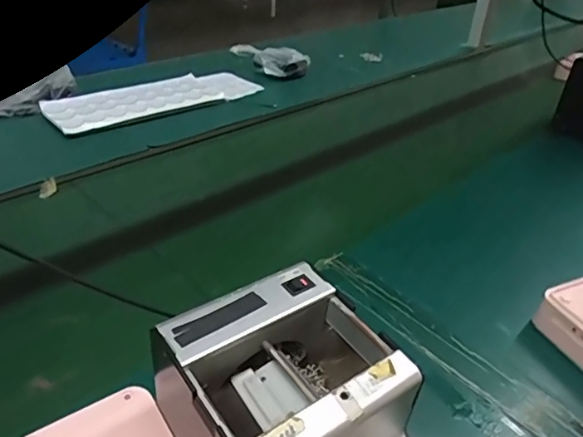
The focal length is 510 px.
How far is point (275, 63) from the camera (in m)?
1.23
